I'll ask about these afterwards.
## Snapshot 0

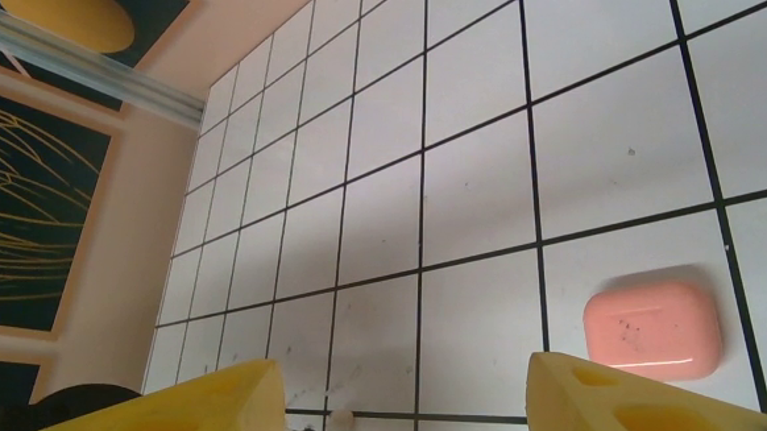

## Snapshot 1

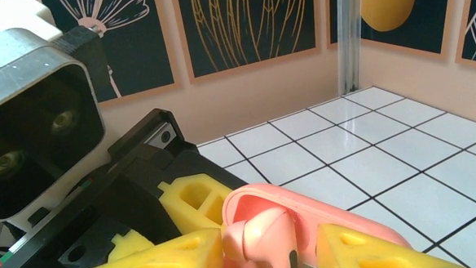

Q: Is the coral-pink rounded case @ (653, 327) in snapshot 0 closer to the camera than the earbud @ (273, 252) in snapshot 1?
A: No.
